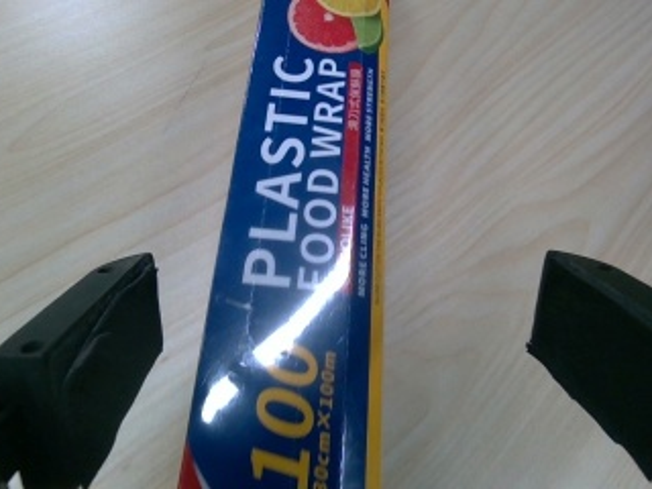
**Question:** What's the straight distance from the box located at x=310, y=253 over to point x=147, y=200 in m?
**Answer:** approx. 0.089 m

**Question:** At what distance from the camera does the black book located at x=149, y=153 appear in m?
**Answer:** black book not found

